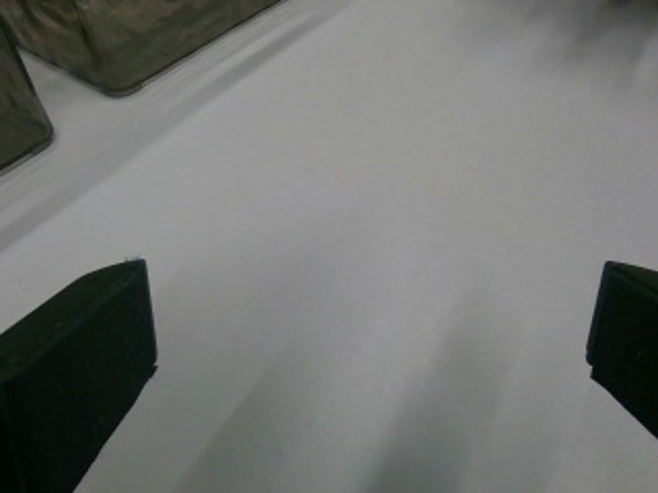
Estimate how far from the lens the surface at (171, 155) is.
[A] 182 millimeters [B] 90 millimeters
[A] 182 millimeters
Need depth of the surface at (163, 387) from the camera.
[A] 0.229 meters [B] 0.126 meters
[B] 0.126 meters
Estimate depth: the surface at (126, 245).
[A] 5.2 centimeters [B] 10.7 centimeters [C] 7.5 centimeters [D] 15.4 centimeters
[D] 15.4 centimeters
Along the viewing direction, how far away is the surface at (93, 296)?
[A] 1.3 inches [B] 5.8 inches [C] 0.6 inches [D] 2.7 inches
[D] 2.7 inches
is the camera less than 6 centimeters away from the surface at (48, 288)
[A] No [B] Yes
[A] No
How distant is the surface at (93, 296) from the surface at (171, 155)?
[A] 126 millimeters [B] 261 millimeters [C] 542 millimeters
[A] 126 millimeters
